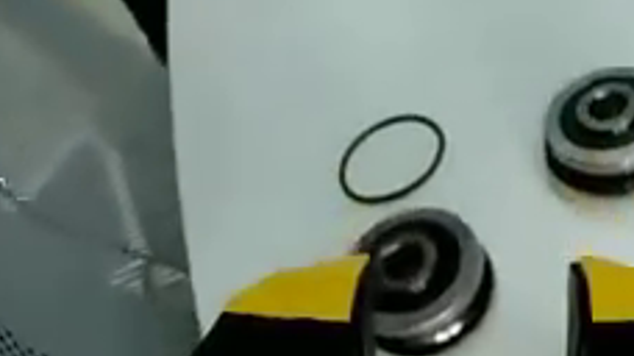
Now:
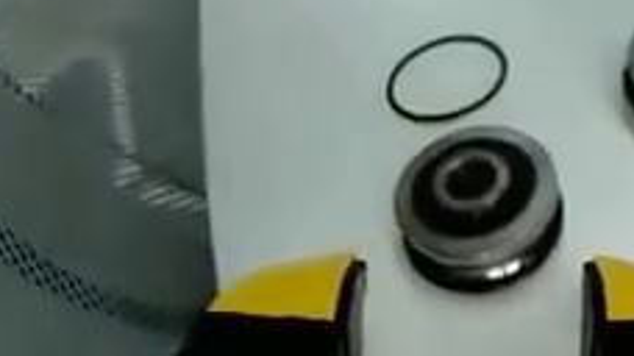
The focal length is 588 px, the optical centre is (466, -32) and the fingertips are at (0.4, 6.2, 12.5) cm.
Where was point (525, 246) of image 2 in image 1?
[457, 314]
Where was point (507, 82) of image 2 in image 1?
[444, 158]
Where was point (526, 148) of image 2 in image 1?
[453, 229]
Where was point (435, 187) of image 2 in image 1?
[376, 269]
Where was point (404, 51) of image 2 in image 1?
[354, 134]
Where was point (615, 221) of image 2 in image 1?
[548, 279]
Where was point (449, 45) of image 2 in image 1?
[392, 126]
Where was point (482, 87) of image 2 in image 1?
[421, 166]
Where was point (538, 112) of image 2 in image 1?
[471, 186]
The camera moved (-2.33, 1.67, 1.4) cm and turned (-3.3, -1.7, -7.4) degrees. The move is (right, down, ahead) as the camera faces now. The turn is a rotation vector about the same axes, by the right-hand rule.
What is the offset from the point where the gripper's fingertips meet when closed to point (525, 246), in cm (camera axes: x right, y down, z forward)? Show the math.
In image 1: (457, 314)
Lens distortion: too large to triangulate
Estimated depth ≈ 12.6 cm
Right of the camera ≈ 1.4 cm
Down from the camera ≈ 6.5 cm
From the fingertips = (right, down, depth) - fingertips = (1.4, 6.5, 12.6) - (0.4, 6.2, 12.5) = (1.0, 0.3, 0.1) cm
Between the fingers? yes
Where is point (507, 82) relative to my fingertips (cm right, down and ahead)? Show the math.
In image 1: (444, 158)
Lens distortion: small
Corrected for the turn = (444, 158) rotated by (3.3, 1.7, 7.4) degrees = (440, 118)
Parallax in x = 440 - 507 = -67 px
Pixels from centre = 440 - 466 = -26 px
Depth = (focal length × move right - pixels from centre × move ahead) / parallax = (588 × (-2.33) - (-26) × 1.4) / (-67) = (-1370.04 - (-36.4)) / (-67) = -1333.64 / (-67) = 19.9 cm
Right of the camera = (x - centre x) × depth / focal length = (507 - 466) × 19.9 / 588 = 1.4 cm
Down from the camera = (y - centre y) × depth / focal length = (82 - (-32)) × 19.9 / 588 = 3.9 cm
From the fingertips = (right, down, depth) - fingertips = (1.4, 3.9, 19.9) - (0.4, 6.2, 12.5) = (1.0, -2.3, 7.4) cm
Between the fingers? no
